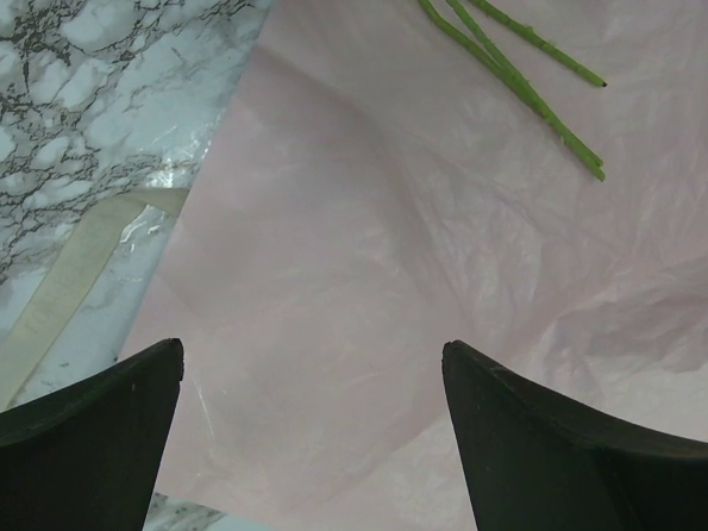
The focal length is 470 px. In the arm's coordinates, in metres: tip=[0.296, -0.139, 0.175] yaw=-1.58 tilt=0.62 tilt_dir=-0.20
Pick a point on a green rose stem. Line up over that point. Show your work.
Green rose stem: at (519, 29)
Spot straight below the gripper: (288, 254)
Offset right in the picture: about 0.142 m
Offset up in the picture: about 0.134 m
Picture right, in the arm's axes = (cos(yaw), sin(yaw)) = (cos(-1.58), sin(-1.58)) = (-0.009, -1.000)
Picture up, in the arm's axes = (-sin(yaw), cos(yaw)) = (1.000, -0.009)
Move = offset right * picture right + offset up * picture up = 0.142 * (-0.009, -1.000) + 0.134 * (1.000, -0.009) = (0.133, -0.143) m
New position = tip + move = (0.296, -0.139) + (0.133, -0.143) = (0.429, -0.282) m
Length of the move = sqrt(0.133^2 + (-0.143)^2) = 0.195 m
Lined up before moving (within 0.02 m)? 0.195 >= 0.02, so no
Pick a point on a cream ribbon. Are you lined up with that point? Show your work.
Cream ribbon: at (77, 268)
Spot straight below the gripper: (288, 254)
Offset right in the picture: about -0.129 m
Offset up in the picture: about -0.003 m
Picture right, in the arm's axes = (cos(yaw), sin(yaw)) = (cos(-1.58), sin(-1.58)) = (-0.009, -1.000)
Picture up, in the arm's axes = (-sin(yaw), cos(yaw)) = (1.000, -0.009)
Move = offset right * picture right + offset up * picture up = -0.129 * (-0.009, -1.000) + (-0.003) * (1.000, -0.009) = (-0.002, 0.129) m
New position = tip + move = (0.296, -0.139) + (-0.002, 0.129) = (0.294, -0.010) m
Length of the move = sqrt((-0.002)^2 + 0.129^2) = 0.129 m
Lined up (within 0.02 m)? 0.129 >= 0.02, so no
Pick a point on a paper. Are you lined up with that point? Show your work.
Paper: at (383, 211)
Spot straight below the gripper: (288, 254)
Offset right in the picture: about 0.063 m
Offset up in the picture: about 0.027 m
Picture right, in the arm's axes = (cos(yaw), sin(yaw)) = (cos(-1.58), sin(-1.58)) = (-0.009, -1.000)
Picture up, in the arm's axes = (-sin(yaw), cos(yaw)) = (1.000, -0.009)
Move = offset right * picture right + offset up * picture up = 0.063 * (-0.009, -1.000) + 0.027 * (1.000, -0.009) = (0.026, -0.063) m
New position = tip + move = (0.296, -0.139) + (0.026, -0.063) = (0.322, -0.202) m
Length of the move = sqrt(0.026^2 + (-0.063)^2) = 0.068 m
Lined up (within 0.02 m)? 0.068 >= 0.02, so no
